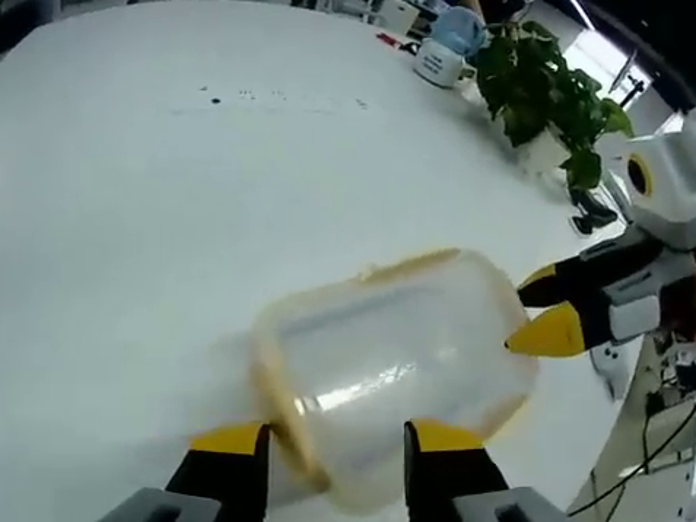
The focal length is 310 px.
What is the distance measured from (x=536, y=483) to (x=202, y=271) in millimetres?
360

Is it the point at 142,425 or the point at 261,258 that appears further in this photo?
the point at 261,258

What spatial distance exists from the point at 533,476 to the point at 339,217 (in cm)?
32.1

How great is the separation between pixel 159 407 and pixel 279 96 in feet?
1.169

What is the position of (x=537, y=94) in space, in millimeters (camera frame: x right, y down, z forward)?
(345, -314, 427)

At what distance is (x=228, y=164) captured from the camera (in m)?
0.257

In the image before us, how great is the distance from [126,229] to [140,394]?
12.2 cm

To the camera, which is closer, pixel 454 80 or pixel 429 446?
pixel 429 446

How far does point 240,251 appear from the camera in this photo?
218 mm

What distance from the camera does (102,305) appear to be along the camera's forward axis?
155 millimetres

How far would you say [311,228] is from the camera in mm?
255

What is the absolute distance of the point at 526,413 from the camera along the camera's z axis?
24.4 cm

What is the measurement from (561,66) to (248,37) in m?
0.583

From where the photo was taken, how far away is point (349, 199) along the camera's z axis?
0.291m

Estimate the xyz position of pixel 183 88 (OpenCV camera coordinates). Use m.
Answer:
(-0.199, -0.214, 0.294)

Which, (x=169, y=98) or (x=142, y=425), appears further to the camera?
(x=169, y=98)

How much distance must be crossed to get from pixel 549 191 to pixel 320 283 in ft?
1.995

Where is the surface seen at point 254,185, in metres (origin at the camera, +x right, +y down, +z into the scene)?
(-0.081, -0.066, 0.255)

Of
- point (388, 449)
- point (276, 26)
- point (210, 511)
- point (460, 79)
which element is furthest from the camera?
point (460, 79)

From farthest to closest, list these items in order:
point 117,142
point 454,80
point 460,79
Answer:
point 460,79, point 454,80, point 117,142

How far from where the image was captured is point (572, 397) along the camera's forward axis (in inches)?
11.16

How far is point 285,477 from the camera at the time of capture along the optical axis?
5.88 inches

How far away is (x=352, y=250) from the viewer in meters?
0.260
